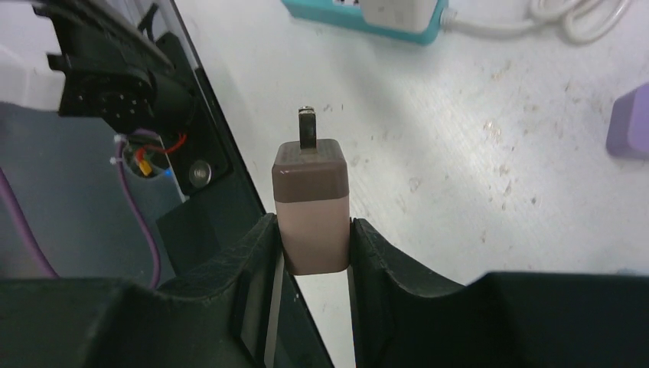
From this photo, how wide is the plug at (309, 168)?
[1] 5.4 centimetres
[2] 2.6 centimetres
[3] 3.7 centimetres
[4] 7.8 centimetres
-> [2]
The plug at (309, 168) length?
[1] 27.1 centimetres
[2] 16.7 centimetres
[3] 6.3 centimetres
[4] 10.3 centimetres
-> [3]
Could you figure out which of the purple power strip at (627, 141) and the blue power strip at (352, 19) is farther away?
[1] the purple power strip
[2] the blue power strip
-> [2]
